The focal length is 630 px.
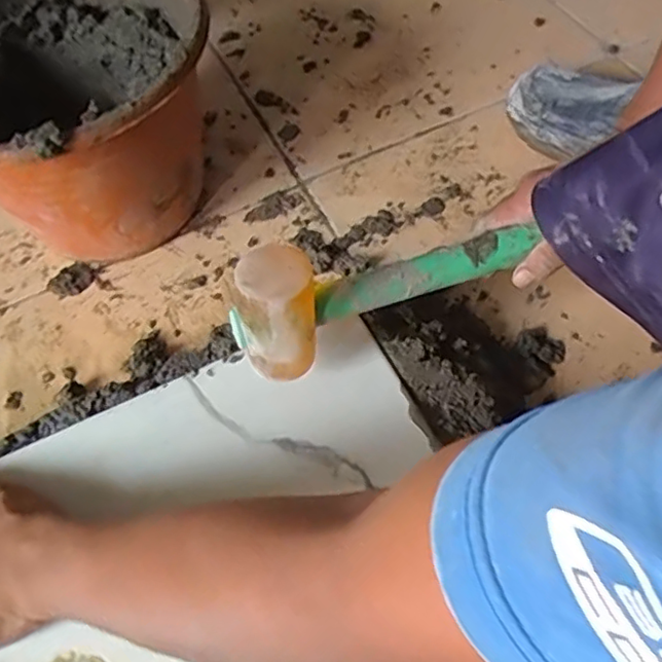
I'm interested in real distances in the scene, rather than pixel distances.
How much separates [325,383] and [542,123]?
37.4cm

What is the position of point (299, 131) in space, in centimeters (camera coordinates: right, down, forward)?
(-3.6, -22.6, 72.1)

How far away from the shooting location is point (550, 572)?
0.513ft

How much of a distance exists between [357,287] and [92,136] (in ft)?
0.728

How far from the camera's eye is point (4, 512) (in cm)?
40.2

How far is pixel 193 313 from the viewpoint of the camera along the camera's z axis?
0.601 m

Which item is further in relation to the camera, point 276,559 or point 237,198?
point 237,198

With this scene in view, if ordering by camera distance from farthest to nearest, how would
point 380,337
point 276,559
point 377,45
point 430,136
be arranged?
point 377,45 > point 430,136 > point 380,337 > point 276,559

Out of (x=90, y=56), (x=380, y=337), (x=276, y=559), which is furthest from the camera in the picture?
(x=90, y=56)

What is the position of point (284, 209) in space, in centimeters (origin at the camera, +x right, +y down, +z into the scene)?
(-4.9, -12.6, 66.0)

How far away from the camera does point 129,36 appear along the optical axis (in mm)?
593

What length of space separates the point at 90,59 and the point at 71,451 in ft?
1.275

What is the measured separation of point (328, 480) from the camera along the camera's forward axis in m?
0.442

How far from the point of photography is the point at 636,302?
23.5cm

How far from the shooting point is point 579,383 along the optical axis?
0.545m

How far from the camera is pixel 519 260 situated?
1.527 ft

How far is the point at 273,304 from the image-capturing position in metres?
0.382

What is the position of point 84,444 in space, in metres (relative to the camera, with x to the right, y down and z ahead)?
(-0.183, 0.085, 0.463)

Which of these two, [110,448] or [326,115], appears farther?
[326,115]

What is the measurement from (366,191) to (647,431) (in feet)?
1.760

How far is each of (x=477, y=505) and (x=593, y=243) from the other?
10.7 centimetres

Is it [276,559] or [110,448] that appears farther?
[110,448]

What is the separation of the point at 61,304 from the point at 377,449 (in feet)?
1.178
